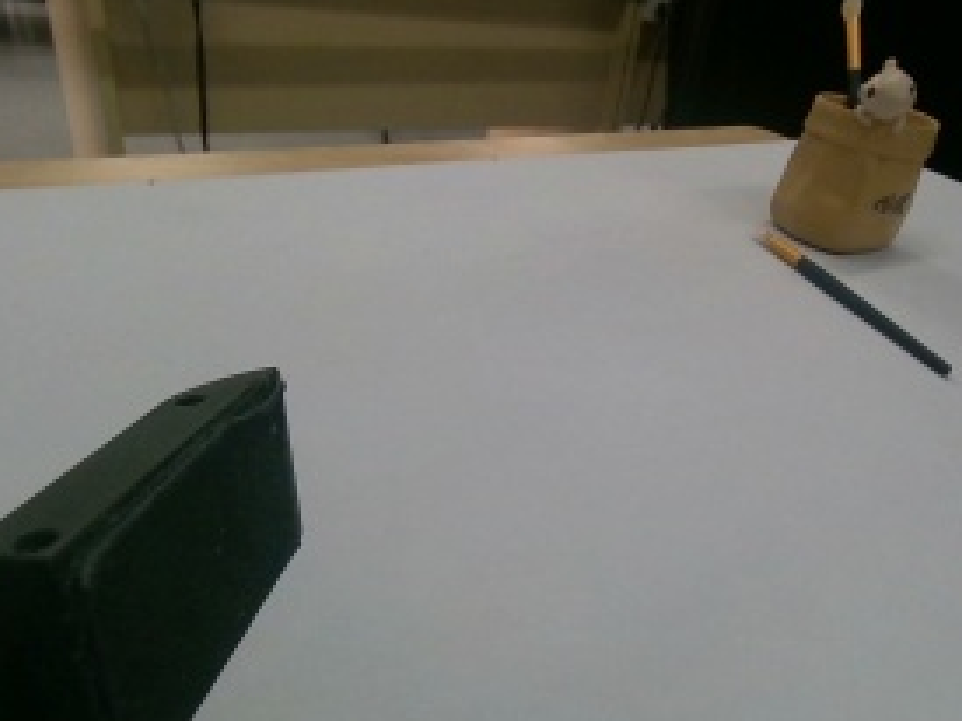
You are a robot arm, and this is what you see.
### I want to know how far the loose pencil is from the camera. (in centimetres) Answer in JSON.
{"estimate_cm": 37.6}

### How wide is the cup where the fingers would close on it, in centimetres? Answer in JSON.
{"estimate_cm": 7.3}

